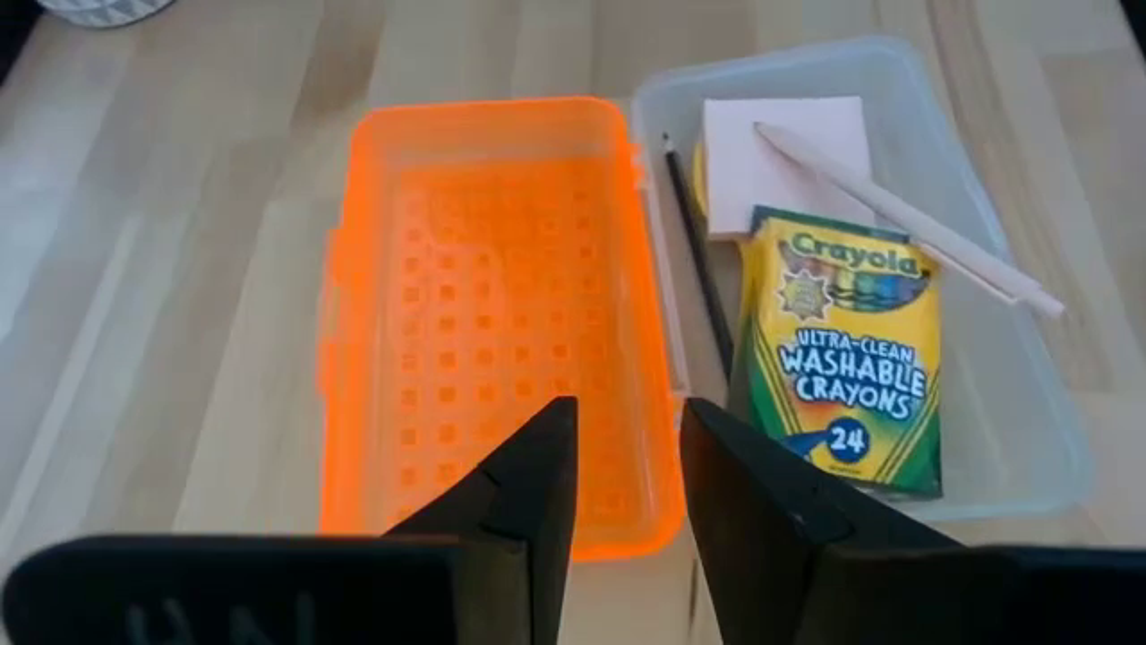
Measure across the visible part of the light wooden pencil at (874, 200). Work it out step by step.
Physical size ≈ 14.5 cm
Opposite edges: (754, 126), (1059, 314)
Size in the image = √((1059 - 754)² + (314 - 126)²) = 358 px
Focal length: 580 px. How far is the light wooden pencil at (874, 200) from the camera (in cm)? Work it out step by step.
Distance = focal length · physical size / size in the image = 580 · 14.5 / 358 = 23.5 cm
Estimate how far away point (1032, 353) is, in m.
0.24
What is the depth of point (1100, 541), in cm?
21.5
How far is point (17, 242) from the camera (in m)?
0.35
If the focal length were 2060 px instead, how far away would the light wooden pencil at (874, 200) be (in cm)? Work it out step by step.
Distance = focal length · physical size / size in the image = 2060 · 14.5 / 358 = 83.4 cm
